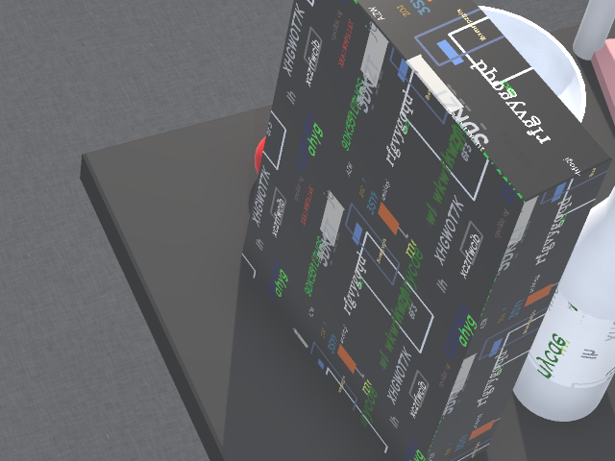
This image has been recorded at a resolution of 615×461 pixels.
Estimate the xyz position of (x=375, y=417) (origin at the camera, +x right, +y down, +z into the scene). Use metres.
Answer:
(0.040, 0.111, 1.209)

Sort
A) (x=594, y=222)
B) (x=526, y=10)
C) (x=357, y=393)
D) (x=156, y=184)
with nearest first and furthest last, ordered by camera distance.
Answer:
(x=594, y=222) < (x=357, y=393) < (x=156, y=184) < (x=526, y=10)

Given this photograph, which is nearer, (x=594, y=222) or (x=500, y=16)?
(x=594, y=222)

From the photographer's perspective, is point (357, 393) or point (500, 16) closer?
point (357, 393)

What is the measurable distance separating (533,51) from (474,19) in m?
0.342

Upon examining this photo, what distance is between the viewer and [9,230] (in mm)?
2090

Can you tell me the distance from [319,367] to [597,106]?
0.298 m

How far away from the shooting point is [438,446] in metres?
1.171

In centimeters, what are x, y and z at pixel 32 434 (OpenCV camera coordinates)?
(-26.4, 19.6, 195.7)

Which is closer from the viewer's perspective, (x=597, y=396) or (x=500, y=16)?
(x=597, y=396)

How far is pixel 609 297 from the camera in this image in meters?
1.138

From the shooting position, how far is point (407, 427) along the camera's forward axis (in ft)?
3.864

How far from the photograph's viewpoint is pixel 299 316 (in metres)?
1.243

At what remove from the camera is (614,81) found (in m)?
1.404

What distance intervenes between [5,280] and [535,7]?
0.723 m

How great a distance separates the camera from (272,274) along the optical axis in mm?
1251

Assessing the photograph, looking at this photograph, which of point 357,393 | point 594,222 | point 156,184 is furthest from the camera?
point 156,184

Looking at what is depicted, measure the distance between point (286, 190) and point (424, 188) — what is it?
156 millimetres

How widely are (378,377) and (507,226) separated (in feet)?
0.713

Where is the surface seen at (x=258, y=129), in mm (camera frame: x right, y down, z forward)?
(-32, -67, 1347)

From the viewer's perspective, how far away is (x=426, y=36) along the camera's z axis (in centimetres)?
102.4

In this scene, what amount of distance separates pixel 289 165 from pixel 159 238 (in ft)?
0.486

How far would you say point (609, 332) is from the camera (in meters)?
1.168
